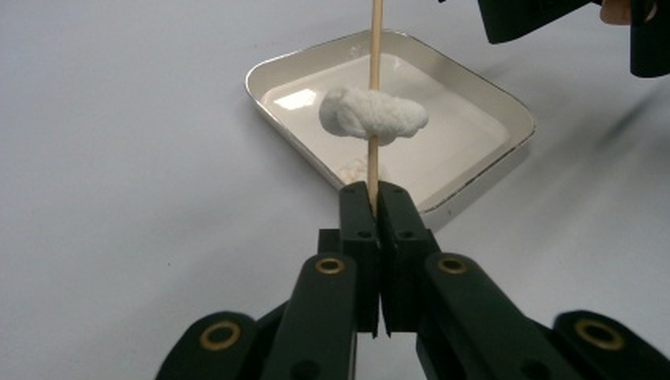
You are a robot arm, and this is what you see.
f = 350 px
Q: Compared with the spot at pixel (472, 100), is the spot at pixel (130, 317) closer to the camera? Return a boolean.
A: true
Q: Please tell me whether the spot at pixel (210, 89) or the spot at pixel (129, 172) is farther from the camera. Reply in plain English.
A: Of the spot at pixel (210, 89) and the spot at pixel (129, 172), the one farther from the camera is the spot at pixel (210, 89).
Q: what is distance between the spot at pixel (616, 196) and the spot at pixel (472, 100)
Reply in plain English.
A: The distance from the spot at pixel (616, 196) to the spot at pixel (472, 100) is 11.0 centimetres.
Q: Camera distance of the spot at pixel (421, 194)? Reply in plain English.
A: The spot at pixel (421, 194) appears at a camera distance of 19.3 centimetres.
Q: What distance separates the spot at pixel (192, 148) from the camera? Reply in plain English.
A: From where the picture was taken, the spot at pixel (192, 148) is about 20.0 centimetres away.
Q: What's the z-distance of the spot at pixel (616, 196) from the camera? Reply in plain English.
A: The camera is separated from the spot at pixel (616, 196) by 21.2 centimetres.
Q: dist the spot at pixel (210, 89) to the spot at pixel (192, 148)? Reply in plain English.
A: The estimated distance from the spot at pixel (192, 148) to the spot at pixel (210, 89) is 5.8 centimetres.
